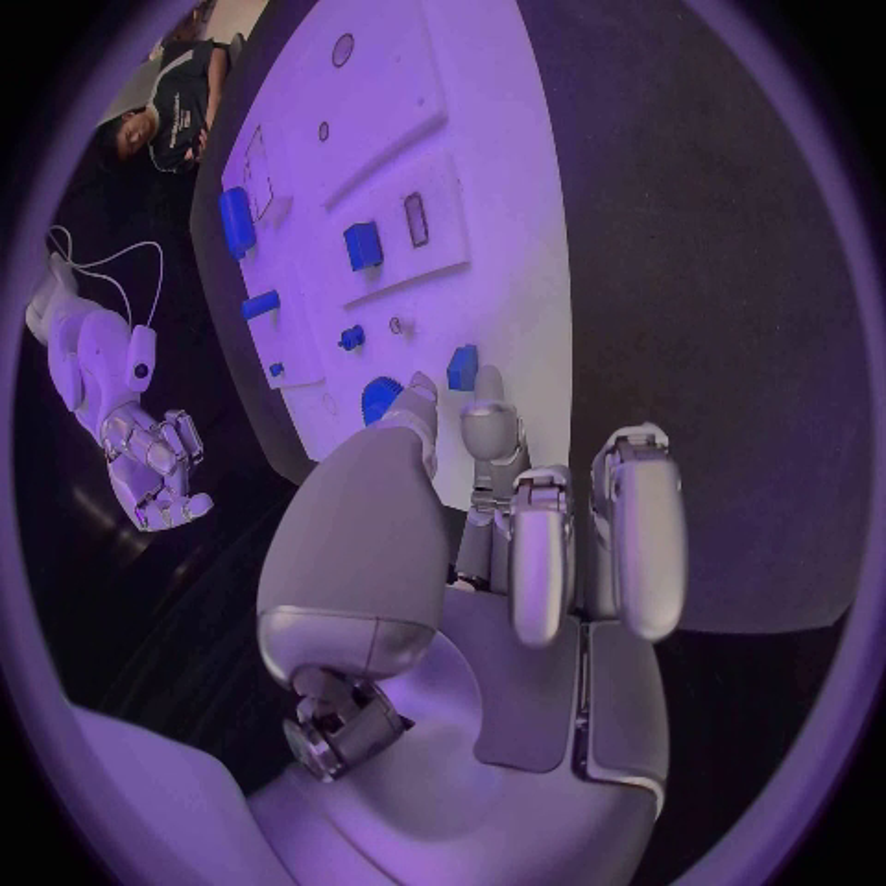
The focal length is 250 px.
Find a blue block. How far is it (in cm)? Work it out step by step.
Position in the image: (364, 250)
Endpoints: (358, 223), (368, 266)
Span in pixels = sqrt((368 - 358)^2 + (266 - 223)^2) = 44 px
Physical span: about 2.4 cm
Depth = focal length * physical span / span in pixels = 250 * 2.4 / 44 = 13.6 cm
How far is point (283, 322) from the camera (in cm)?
22.8
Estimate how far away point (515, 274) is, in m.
0.12
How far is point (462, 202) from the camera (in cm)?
11.3
